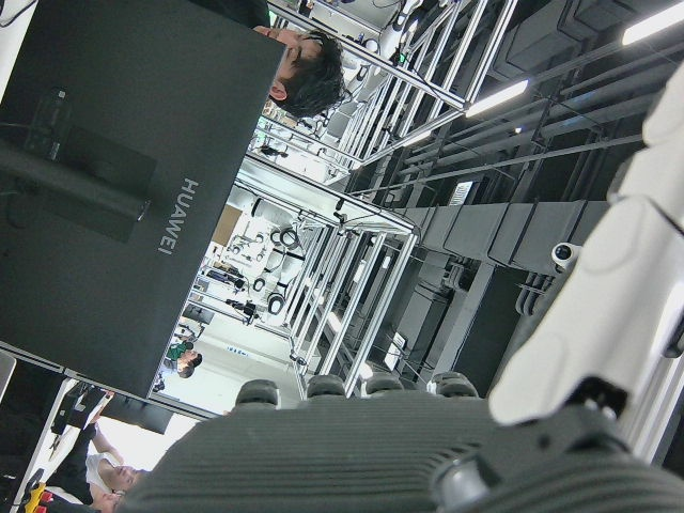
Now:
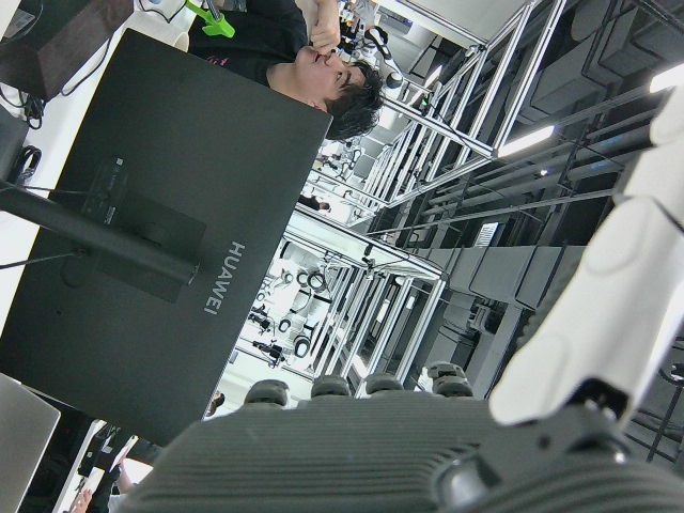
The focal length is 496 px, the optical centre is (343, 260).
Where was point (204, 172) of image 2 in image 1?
[153, 105]
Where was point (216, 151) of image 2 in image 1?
[164, 82]
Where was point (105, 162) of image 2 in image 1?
[46, 95]
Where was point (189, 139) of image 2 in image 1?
[135, 69]
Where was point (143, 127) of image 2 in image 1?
[86, 56]
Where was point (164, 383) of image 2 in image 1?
[119, 325]
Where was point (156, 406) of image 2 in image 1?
[113, 349]
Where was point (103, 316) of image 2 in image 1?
[52, 258]
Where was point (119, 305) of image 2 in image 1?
[68, 245]
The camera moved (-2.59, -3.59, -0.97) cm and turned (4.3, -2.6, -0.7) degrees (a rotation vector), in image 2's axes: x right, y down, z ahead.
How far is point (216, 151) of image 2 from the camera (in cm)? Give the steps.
Match in image 1: (164, 82)
Lens distortion: small
With the camera's turn undone = (164, 82) rotated by (-4.3, 2.6, 0.7) degrees = (195, 123)
Shift in y = 123 - 151 = -28 px
Pixels from centre = 123 - 260 = -137 px
Depth = (focal length · move down - pixels from centre · move ahead) / shift = (496 · (-3.59) - (-137) · (-0.97)) / (-28) = (-1780.64 - 132.89) / (-28) = -1913.53 / (-28) = 68.3 cm
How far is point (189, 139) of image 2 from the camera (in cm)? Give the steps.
Match in image 1: (135, 69)
Lens distortion: small
With the camera's turn undone = (135, 69) rotated by (-4.3, 2.6, 0.7) degrees = (168, 111)
Shift in y = 111 - 139 = -28 px
Pixels from centre = 111 - 260 = -149 px
Depth = (focal length · move down - pixels from centre · move ahead) / shift = (496 · (-3.59) - (-149) · (-0.97)) / (-28) = (-1780.64 - 144.53) / (-28) = -1925.17 / (-28) = 68.8 cm
